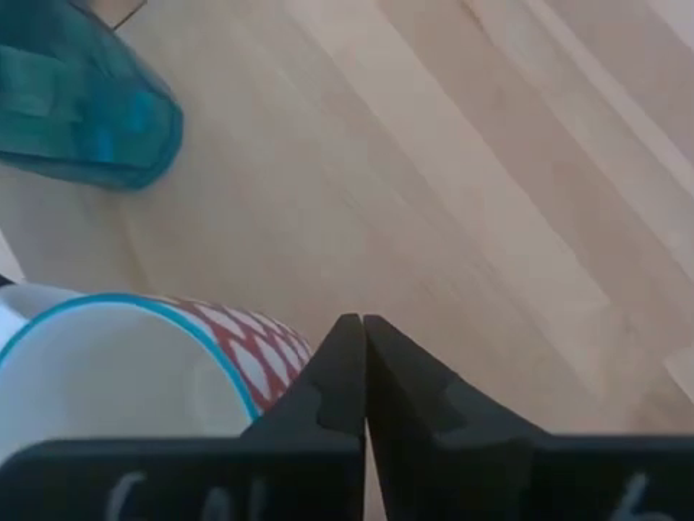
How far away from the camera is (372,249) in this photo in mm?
357

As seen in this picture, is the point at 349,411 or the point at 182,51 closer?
the point at 349,411

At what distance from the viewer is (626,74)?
336 mm

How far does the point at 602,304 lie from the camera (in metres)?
0.325

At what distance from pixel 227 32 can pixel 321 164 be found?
0.147 m

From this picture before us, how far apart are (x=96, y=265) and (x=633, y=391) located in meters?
0.338

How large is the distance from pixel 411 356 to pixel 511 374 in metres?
0.276

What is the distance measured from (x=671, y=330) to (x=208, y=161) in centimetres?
35.7

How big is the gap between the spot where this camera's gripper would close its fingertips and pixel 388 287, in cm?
24.4

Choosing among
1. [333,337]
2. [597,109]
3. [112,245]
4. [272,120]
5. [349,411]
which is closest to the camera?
[349,411]

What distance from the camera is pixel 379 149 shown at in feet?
1.193

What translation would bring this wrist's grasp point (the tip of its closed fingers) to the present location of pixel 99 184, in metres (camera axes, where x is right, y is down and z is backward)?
(-0.130, -0.057, -0.120)

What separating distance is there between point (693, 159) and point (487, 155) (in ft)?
0.427

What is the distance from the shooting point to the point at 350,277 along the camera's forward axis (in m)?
0.358

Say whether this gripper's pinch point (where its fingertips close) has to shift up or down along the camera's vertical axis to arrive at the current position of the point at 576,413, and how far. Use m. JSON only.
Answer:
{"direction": "down", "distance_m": 0.083}

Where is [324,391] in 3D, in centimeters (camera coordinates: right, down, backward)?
(-0.3, 1.9, -6.8)

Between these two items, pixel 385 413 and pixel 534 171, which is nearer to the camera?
pixel 385 413

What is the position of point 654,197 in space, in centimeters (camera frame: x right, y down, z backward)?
(20.6, -4.2, -32.6)

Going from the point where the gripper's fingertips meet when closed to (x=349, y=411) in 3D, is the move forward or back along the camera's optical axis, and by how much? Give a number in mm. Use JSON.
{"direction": "back", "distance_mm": 47}

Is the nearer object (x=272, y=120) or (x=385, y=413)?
(x=385, y=413)

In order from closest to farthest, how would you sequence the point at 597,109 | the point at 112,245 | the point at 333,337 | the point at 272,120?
the point at 333,337 → the point at 112,245 → the point at 597,109 → the point at 272,120

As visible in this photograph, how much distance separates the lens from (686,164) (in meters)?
0.324

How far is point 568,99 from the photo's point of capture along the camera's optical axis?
342 millimetres

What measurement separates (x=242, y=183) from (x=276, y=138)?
0.046m

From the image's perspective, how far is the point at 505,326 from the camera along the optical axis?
13.17 inches

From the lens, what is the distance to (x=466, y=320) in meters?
0.340

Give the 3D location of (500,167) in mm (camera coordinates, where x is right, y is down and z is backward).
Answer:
(111, -67, -346)
